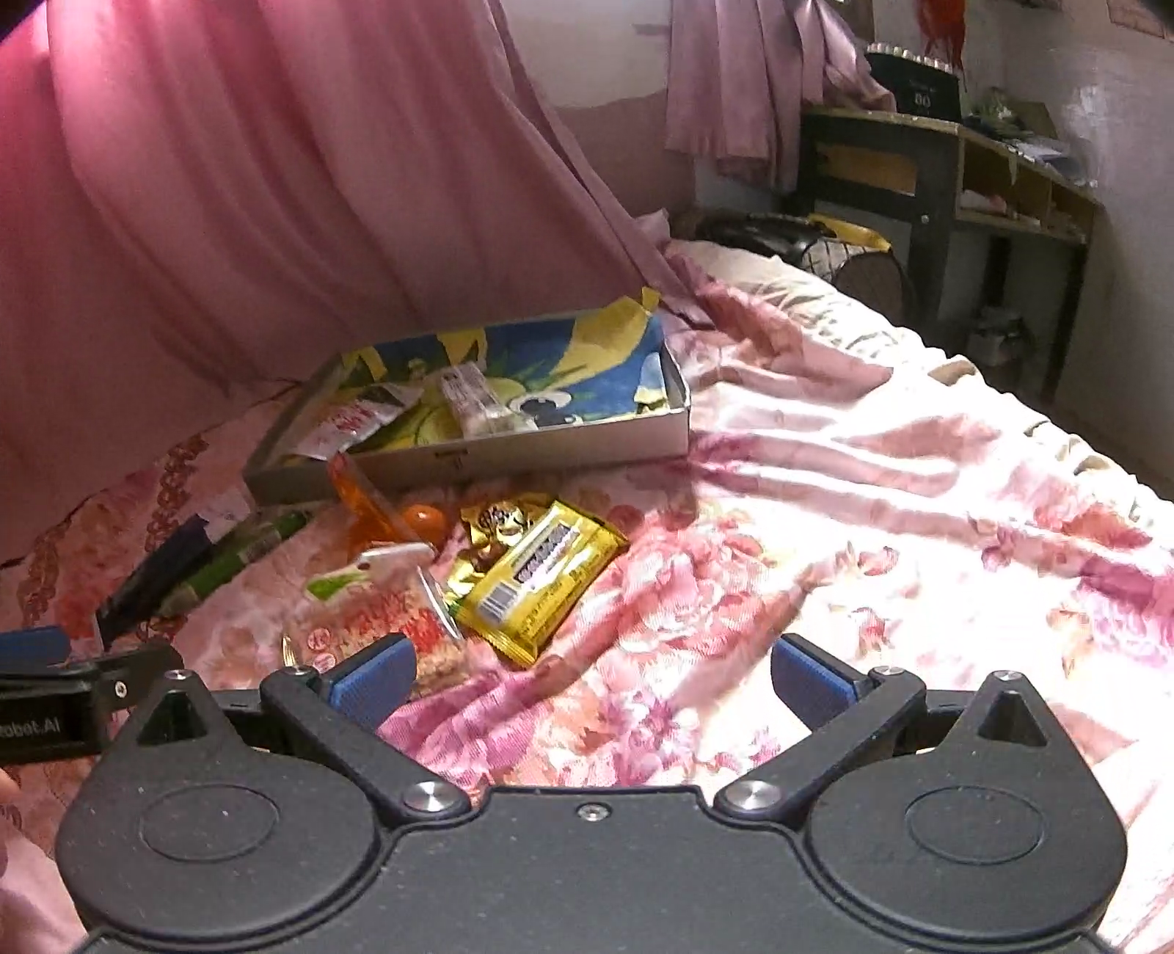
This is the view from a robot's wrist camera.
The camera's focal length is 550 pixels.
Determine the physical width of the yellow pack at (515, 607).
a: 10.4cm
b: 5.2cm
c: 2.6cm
b: 5.2cm
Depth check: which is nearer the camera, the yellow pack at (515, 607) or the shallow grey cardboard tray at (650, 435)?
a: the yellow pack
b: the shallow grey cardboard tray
a: the yellow pack
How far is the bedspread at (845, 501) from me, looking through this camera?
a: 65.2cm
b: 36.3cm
b: 36.3cm
